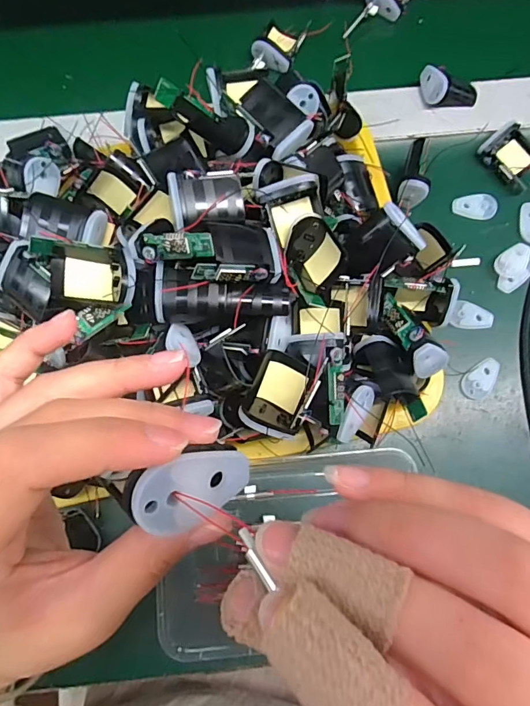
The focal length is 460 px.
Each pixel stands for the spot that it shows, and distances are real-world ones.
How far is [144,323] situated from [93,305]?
34mm

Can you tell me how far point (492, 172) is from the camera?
38.5cm

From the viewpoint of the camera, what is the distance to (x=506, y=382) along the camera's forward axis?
0.357 meters

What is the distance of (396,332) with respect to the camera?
0.933 feet

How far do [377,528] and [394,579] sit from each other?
12mm

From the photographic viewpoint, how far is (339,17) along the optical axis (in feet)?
1.379

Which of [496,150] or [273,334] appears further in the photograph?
[496,150]

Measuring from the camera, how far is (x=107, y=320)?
0.263 m

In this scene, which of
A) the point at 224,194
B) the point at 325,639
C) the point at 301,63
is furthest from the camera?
the point at 301,63

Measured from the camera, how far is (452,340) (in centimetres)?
36.5

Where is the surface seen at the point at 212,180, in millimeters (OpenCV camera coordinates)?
(-31, -100, 266)

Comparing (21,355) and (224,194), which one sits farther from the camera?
(224,194)

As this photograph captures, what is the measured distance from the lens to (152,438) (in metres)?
0.119

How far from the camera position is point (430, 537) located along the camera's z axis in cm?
9.7

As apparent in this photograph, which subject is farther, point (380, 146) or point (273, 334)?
point (380, 146)

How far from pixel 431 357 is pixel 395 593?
8.15 inches

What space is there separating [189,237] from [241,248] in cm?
2.9

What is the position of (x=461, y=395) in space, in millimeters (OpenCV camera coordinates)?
(152, 33, 356)

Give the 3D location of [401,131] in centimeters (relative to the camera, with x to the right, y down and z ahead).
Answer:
(11.8, -19.1, 39.6)

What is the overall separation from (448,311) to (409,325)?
5.1cm

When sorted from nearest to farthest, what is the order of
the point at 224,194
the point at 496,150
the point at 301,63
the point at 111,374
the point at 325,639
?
the point at 325,639, the point at 111,374, the point at 224,194, the point at 496,150, the point at 301,63

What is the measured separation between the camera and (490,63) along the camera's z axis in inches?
16.44

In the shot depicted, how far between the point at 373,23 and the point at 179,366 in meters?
0.444
